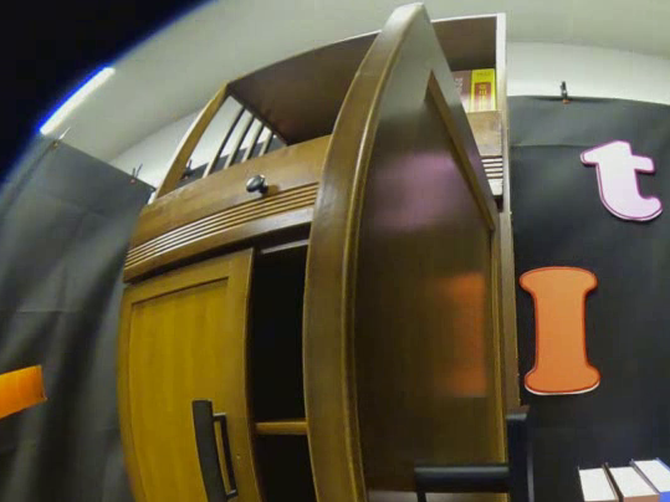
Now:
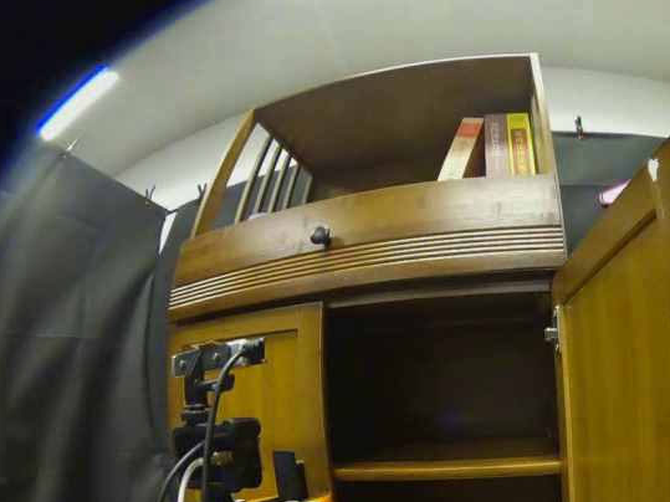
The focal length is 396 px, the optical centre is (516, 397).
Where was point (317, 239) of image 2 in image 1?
[253, 188]
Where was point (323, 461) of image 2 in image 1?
[244, 413]
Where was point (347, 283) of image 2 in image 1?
[276, 227]
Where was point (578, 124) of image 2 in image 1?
[563, 89]
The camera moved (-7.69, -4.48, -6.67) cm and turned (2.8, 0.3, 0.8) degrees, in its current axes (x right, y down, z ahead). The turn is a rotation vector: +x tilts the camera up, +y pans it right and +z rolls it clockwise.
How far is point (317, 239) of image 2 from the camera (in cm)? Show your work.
Same point in image 1: (253, 188)
Lens distortion: too large to triangulate
Depth: about 41.6 cm
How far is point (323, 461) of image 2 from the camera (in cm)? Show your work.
Same point in image 1: (244, 413)
Lens distortion: too large to triangulate
Depth: about 43.8 cm
